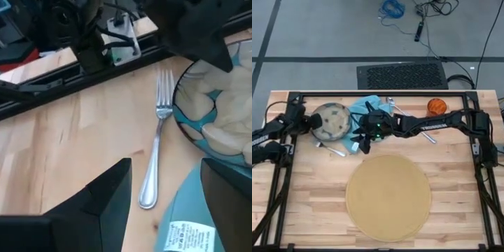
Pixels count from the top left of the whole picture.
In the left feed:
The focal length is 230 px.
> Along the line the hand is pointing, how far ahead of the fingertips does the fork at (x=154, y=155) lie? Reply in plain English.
The axial distance from the jaws to the fork at (x=154, y=155) is 15.1cm.
